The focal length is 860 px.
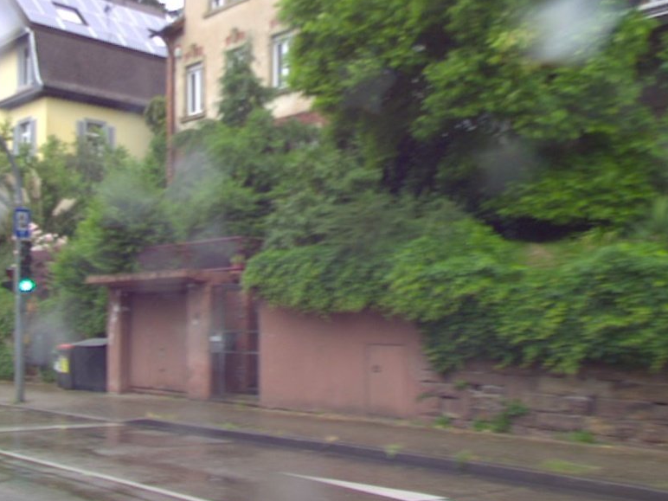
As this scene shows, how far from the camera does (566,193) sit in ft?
47.7

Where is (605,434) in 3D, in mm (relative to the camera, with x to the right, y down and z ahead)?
(3206, 2169, 10865)

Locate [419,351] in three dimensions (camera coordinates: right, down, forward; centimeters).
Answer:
(119, 144, 1278)

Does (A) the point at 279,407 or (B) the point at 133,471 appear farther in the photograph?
(B) the point at 133,471

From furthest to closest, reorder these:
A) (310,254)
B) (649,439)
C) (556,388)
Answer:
1. (310,254)
2. (556,388)
3. (649,439)

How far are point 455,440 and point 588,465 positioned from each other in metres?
1.65

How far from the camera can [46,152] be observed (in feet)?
111

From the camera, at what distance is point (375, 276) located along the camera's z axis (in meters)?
13.0

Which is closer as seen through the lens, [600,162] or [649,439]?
[649,439]

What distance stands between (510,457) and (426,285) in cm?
303

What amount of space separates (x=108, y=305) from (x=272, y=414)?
18.9 ft

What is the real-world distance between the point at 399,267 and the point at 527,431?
2.77m

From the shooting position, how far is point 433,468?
32.5 feet

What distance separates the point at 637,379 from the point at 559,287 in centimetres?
135

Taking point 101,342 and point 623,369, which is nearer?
point 623,369

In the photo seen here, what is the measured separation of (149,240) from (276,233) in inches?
183

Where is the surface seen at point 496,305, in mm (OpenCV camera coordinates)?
(2057, 717, 11638)

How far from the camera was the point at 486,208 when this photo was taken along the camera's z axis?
15.8 meters

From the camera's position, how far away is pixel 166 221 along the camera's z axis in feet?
63.5

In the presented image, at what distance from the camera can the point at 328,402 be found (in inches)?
546

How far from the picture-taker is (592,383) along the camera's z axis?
1104 centimetres

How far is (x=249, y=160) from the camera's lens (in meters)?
19.8

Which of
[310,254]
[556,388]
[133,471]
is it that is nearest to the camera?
[556,388]
